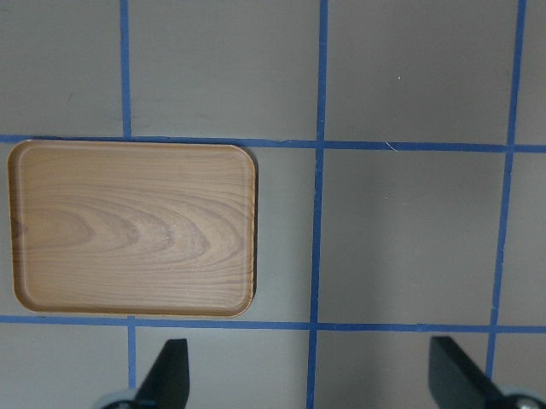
The side offset from the fingertips to the tray near <125, 227> works out to 20.8 cm left.
